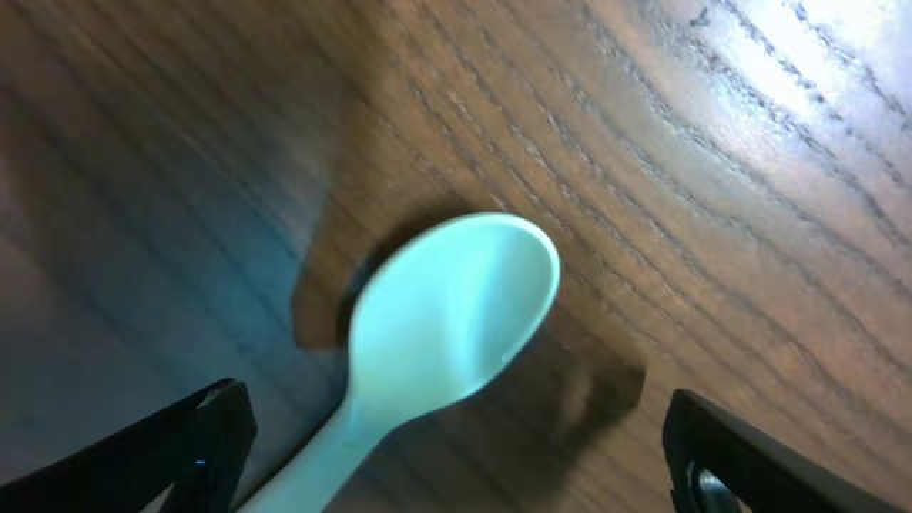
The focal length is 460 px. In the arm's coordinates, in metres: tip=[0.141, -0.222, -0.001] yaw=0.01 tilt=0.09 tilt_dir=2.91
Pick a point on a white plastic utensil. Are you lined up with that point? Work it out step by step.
White plastic utensil: at (458, 297)
Spot straight below the gripper: (453, 402)
Gap right in the picture ≈ 0.000 m
Gap up in the picture ≈ 0.025 m
Picture right, in the arm's axes = (cos(yaw), sin(yaw)) = (cos(0.01), sin(0.01)) = (1.000, 0.010)
Picture up, in the arm's axes = (-sin(yaw), cos(yaw)) = (-0.010, 1.000)
Move = gap right · picture right + gap up · picture up = 0.000 · (1.000, 0.010) + 0.025 · (-0.010, 1.000) = (0.000, 0.025) m
New position = tip + move = (0.141, -0.222) + (0.000, 0.025) = (0.141, -0.197) m
Distance to move = √(0.000² + 0.025²) = 0.025 m
Lined up (within 0.02 m)? 0.025 ≥ 0.02, so no
